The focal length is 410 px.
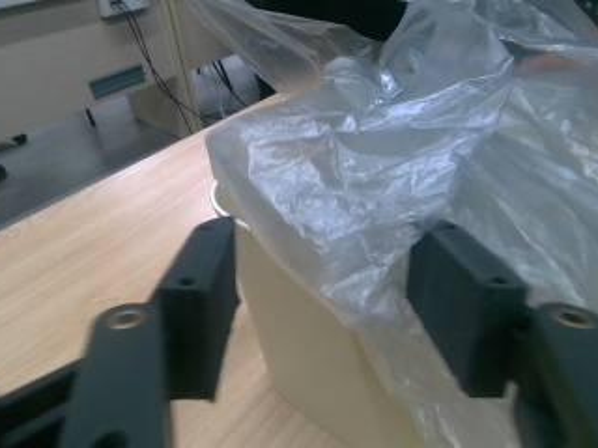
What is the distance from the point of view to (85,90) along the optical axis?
1.345 meters

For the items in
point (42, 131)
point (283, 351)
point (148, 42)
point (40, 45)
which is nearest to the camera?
point (283, 351)

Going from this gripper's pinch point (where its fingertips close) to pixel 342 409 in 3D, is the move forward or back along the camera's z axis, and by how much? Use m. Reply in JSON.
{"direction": "forward", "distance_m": 0.089}

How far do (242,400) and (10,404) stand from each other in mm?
207

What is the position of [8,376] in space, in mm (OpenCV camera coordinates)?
(-201, 105, 270)

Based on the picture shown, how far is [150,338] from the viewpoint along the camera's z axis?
62mm

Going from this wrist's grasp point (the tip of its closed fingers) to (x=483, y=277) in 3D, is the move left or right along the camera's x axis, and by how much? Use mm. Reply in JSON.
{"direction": "right", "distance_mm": 28}

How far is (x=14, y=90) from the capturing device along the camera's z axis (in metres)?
1.191

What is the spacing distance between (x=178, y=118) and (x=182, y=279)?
71.37 inches

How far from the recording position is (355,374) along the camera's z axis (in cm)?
17.5

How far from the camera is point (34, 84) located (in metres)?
1.225

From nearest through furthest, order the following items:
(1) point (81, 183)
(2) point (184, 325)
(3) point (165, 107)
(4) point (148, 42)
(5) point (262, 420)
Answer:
(2) point (184, 325), (5) point (262, 420), (4) point (148, 42), (1) point (81, 183), (3) point (165, 107)

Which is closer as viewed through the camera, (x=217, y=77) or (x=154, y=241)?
(x=154, y=241)

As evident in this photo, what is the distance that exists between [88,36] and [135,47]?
0.542 ft

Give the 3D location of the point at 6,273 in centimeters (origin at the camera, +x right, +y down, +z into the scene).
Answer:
(-26.3, 4.5, 35.2)

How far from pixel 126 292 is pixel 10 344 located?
0.288 ft

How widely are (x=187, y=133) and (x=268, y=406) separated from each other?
1659 mm

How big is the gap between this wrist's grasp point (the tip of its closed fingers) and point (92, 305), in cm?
27.1

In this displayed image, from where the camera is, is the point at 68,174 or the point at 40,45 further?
the point at 68,174

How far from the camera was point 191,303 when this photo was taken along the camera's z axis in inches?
2.82

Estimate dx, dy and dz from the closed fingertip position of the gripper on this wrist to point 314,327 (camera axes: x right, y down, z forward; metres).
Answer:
(0.001, 0.037, 0.062)

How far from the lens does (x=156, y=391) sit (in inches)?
2.06

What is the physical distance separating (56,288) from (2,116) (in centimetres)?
118.2

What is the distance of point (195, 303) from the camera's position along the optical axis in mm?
72

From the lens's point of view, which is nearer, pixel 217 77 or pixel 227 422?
pixel 227 422

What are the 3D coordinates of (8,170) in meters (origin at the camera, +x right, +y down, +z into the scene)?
(-1.258, -0.230, 1.696)

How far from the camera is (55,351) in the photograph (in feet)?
0.933
